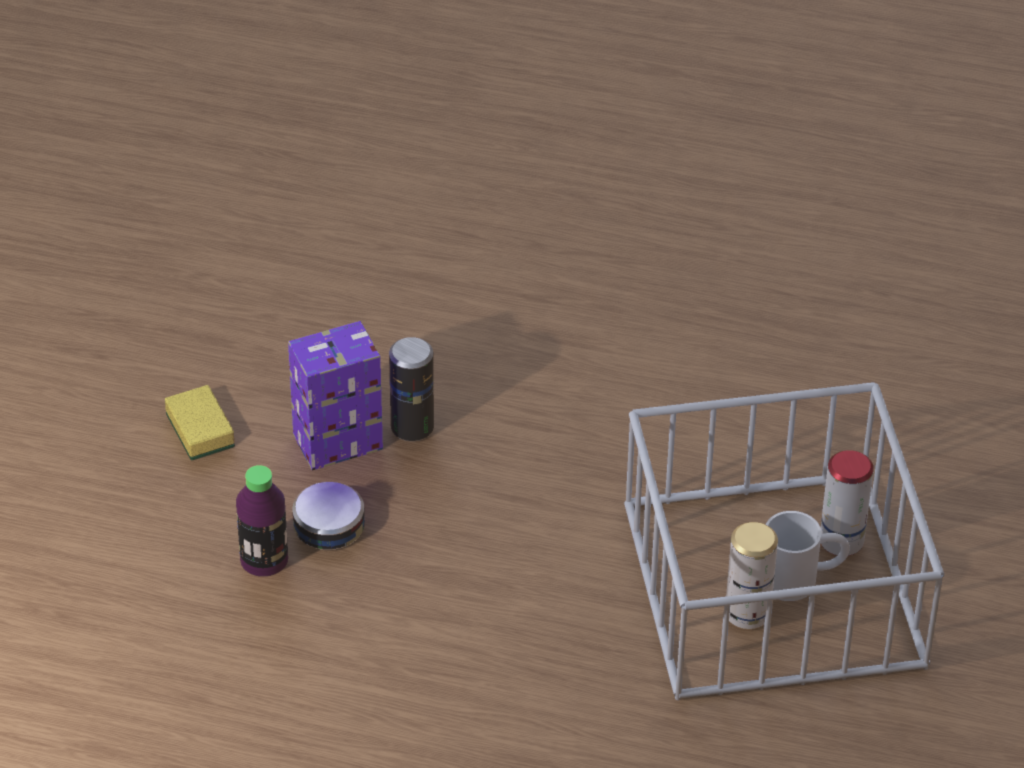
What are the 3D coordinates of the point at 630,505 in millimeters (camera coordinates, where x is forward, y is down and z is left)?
(3847, 145, -142)

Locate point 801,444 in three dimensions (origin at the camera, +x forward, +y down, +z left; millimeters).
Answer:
(3937, 74, -354)

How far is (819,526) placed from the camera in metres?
3.728

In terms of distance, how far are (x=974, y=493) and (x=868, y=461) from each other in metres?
0.212

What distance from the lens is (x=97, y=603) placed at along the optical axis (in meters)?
3.745

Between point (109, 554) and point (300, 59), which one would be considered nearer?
point (109, 554)

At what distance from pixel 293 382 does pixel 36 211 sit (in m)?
0.559

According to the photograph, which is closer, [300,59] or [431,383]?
[431,383]

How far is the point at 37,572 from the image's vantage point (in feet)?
12.395

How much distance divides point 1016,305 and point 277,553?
1030 millimetres

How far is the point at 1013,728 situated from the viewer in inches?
142.83

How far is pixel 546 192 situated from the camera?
4.258 m

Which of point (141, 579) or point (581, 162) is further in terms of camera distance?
point (581, 162)

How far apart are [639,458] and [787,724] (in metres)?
0.353

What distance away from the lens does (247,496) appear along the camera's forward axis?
145.80 inches

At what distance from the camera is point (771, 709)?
3644 mm

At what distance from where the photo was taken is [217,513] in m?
3.847

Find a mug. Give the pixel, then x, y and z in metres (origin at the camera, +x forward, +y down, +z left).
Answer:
(801, 550), at (3.701, 0.192, -0.333)
